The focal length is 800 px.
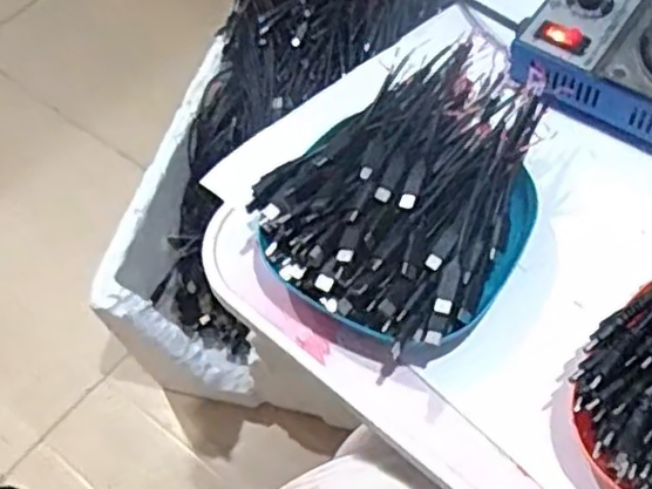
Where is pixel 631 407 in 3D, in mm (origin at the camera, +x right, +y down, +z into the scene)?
(138, 74, 347)

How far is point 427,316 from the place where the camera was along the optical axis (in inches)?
15.73

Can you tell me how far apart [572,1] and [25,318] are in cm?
80.5

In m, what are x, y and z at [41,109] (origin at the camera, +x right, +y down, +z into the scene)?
(-0.422, -0.201, 1.259)

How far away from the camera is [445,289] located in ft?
1.323

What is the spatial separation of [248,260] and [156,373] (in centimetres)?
47.3

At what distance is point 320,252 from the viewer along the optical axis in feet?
1.323

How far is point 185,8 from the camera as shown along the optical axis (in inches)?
51.33

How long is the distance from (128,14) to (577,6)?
37.57 inches

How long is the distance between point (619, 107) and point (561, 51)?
5.2 centimetres

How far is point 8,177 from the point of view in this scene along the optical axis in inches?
47.59

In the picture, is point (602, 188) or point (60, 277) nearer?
point (602, 188)

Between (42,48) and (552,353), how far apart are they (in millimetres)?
1098

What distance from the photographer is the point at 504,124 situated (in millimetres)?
447

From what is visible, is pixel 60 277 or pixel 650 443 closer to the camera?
pixel 650 443

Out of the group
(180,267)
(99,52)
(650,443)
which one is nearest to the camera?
(650,443)

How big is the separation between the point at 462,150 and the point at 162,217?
0.501 m

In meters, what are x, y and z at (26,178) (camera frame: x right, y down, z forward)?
(-0.422, -0.092, 1.193)

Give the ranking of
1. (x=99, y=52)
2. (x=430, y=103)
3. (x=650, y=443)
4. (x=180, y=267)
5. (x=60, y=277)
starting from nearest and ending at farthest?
(x=650, y=443) < (x=430, y=103) < (x=180, y=267) < (x=60, y=277) < (x=99, y=52)

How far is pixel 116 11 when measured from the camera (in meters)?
1.317

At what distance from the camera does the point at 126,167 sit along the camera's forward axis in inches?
45.57

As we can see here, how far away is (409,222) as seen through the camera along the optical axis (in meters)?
0.415

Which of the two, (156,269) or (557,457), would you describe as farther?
(156,269)
